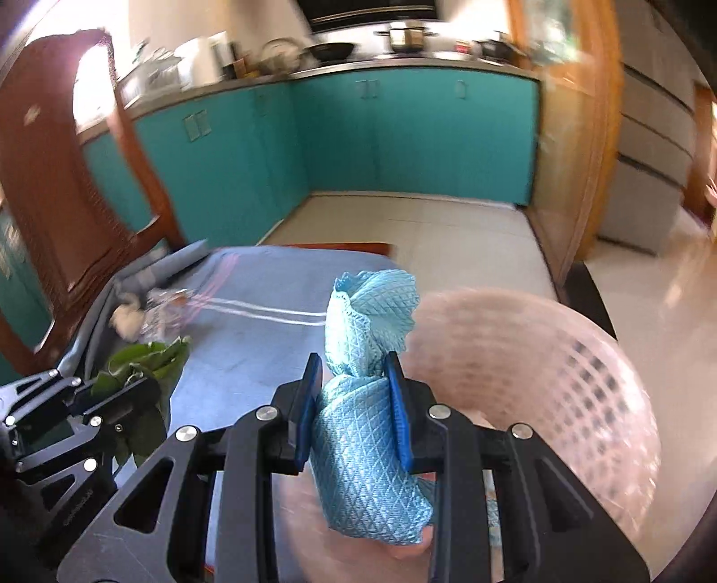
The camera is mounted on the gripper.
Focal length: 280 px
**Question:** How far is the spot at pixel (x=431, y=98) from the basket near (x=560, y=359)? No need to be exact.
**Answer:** 132 centimetres

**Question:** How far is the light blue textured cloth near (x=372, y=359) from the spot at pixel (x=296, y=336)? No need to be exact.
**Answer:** 18 centimetres

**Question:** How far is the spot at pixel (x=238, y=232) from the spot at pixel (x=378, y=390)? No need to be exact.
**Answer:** 113 centimetres

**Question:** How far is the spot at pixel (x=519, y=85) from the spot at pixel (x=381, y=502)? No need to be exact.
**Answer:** 152 centimetres

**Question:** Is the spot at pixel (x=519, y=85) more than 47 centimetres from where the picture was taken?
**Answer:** yes

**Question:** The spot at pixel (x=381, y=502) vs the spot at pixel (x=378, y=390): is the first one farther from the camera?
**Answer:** no

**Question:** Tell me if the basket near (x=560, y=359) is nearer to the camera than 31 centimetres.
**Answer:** yes

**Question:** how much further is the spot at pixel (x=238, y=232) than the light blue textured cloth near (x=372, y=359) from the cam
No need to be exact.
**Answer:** 96 centimetres

